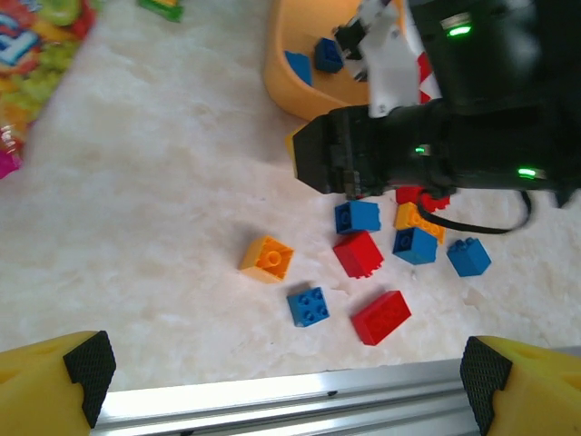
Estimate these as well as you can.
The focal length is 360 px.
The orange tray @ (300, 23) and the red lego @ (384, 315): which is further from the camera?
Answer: The orange tray is deeper.
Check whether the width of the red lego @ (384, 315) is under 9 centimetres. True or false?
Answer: true
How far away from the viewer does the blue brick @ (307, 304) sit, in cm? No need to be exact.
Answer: It's roughly 34 centimetres from the lens.
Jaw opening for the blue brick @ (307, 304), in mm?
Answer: Close to 35 millimetres.
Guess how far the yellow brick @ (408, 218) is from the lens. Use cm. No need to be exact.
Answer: Close to 43 centimetres.
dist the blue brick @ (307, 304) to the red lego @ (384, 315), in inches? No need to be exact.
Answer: 4 inches or so.
